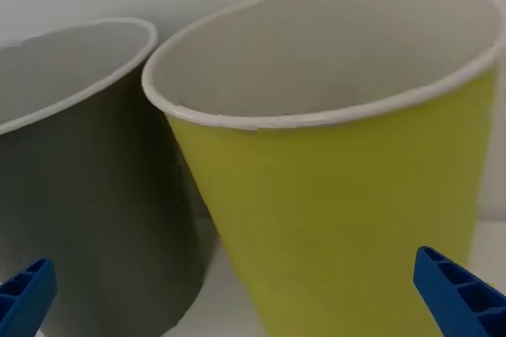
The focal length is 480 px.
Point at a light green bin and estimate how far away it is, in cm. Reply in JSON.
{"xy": [349, 223], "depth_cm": 23.8}
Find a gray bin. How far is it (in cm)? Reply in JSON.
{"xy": [78, 223], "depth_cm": 31.9}
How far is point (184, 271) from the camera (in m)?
0.41
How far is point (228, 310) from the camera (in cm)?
41.1
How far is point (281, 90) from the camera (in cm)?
39.3
